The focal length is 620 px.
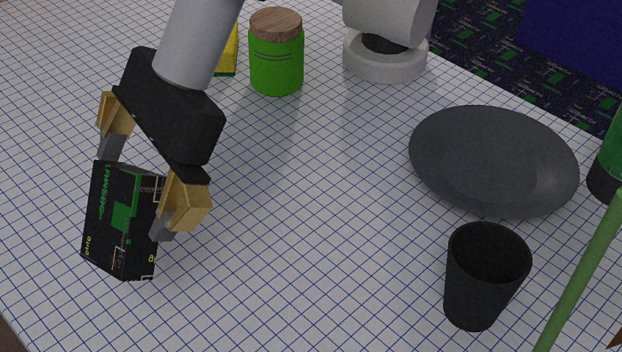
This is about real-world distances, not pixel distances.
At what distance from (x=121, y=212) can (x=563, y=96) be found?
7.046 ft

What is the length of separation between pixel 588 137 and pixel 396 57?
0.883ft

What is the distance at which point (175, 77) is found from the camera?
0.43 m

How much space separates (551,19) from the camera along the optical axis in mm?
2393

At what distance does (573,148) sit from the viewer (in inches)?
30.71

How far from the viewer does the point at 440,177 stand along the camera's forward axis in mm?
725

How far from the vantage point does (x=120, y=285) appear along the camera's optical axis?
0.61 m

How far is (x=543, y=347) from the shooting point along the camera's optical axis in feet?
0.98

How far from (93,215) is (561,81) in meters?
2.22

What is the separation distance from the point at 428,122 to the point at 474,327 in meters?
0.28

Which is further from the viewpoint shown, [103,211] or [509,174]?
[509,174]

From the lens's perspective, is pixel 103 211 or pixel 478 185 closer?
pixel 103 211

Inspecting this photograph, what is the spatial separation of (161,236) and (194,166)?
5.8cm

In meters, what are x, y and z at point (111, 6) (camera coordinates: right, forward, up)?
(-0.319, 0.998, 0.271)

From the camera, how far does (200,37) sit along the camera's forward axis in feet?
1.39

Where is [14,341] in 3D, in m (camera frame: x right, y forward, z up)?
(-0.675, 1.417, -0.376)

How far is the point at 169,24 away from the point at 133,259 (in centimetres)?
17.8

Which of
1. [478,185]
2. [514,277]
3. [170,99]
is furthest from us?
[478,185]

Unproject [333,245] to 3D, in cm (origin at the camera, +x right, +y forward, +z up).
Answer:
(2.4, 65.9, -7.3)

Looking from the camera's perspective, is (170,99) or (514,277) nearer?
(170,99)

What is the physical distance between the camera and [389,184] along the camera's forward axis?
0.73m

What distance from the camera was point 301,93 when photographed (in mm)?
847

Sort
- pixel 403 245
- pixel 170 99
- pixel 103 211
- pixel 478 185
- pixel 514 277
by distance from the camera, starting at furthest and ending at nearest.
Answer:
pixel 478 185
pixel 403 245
pixel 514 277
pixel 103 211
pixel 170 99
